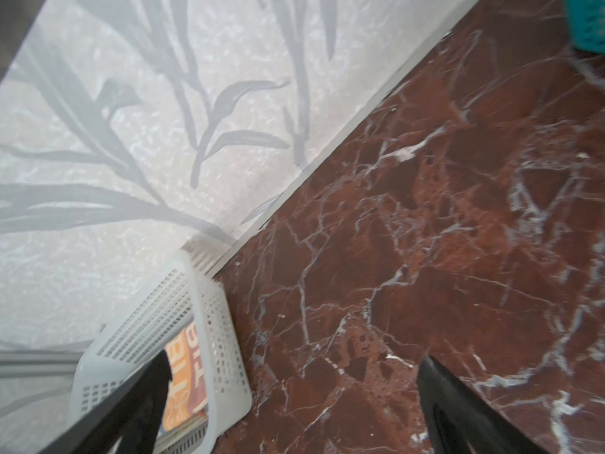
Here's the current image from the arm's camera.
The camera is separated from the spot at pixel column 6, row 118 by 26.1 cm.
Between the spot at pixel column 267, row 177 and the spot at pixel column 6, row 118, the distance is 32.6 cm.
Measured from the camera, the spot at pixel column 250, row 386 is 37.1 cm away.
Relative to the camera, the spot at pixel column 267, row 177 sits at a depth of 46.2 cm.
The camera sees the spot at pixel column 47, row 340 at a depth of 46.6 cm.
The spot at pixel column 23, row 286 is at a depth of 38.1 cm.
